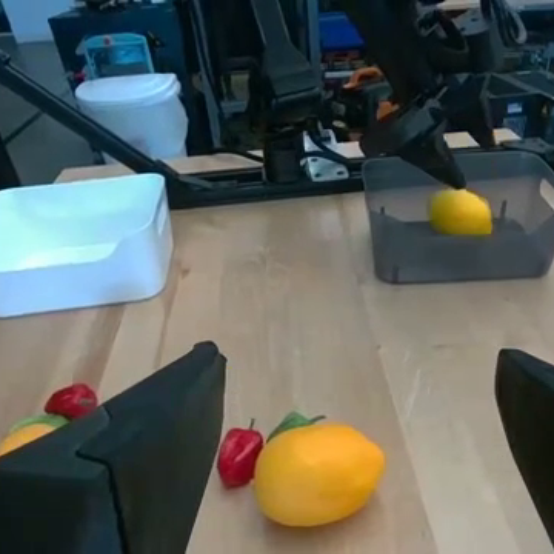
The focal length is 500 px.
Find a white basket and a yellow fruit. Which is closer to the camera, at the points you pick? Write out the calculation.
White basket: pixel (46, 240), depth ≈ 57.5 cm
Yellow fruit: pixel (320, 462), depth ≈ 28.3 cm
Depths: 28.3 < 57.5
Answer: yellow fruit
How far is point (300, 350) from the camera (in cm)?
43.3
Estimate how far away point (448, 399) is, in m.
0.380
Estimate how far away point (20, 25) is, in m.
3.526
